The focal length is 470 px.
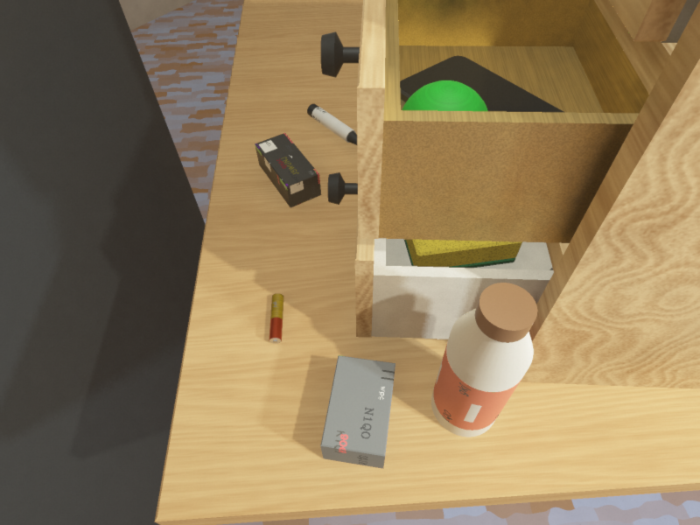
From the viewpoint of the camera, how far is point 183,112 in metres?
1.982

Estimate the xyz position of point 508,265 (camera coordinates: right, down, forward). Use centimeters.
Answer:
(13.9, 0.3, 41.6)

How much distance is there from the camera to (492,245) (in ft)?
1.288

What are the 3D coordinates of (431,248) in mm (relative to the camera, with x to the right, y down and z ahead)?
(67, -11, 390)

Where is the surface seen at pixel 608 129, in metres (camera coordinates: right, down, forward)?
(0.118, -0.061, 0.215)

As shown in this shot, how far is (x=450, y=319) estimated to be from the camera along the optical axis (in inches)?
13.88

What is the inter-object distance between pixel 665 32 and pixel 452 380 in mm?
205

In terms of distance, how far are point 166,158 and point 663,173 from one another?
1.076 m

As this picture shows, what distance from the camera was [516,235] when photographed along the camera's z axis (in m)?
0.276

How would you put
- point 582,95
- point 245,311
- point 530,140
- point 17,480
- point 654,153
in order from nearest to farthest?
point 654,153
point 530,140
point 582,95
point 245,311
point 17,480

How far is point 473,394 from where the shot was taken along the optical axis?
28.7 cm

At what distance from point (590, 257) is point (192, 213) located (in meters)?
1.164

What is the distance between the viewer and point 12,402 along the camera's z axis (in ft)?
1.793

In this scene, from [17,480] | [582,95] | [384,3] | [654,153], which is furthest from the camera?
[17,480]

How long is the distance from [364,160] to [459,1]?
9.23 inches

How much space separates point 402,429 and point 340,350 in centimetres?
8.0

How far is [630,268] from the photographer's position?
0.252m

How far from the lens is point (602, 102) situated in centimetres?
35.3

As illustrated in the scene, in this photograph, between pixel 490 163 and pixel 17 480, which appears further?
pixel 17 480

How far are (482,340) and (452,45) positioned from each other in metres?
0.278

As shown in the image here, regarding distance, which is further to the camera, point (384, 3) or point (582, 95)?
point (582, 95)

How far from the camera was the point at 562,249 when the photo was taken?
0.275 metres
